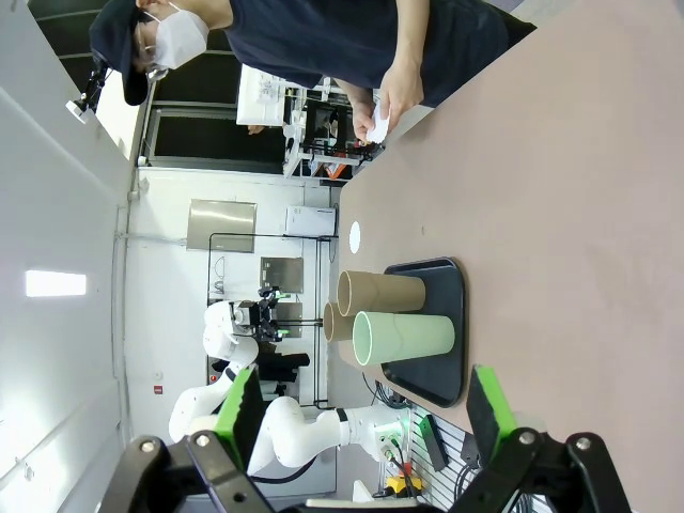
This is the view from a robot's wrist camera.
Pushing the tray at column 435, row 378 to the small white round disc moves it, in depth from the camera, farther
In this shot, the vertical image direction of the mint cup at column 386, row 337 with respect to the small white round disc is down.
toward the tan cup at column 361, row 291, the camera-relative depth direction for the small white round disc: closer
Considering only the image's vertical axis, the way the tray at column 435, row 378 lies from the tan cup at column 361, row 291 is down.
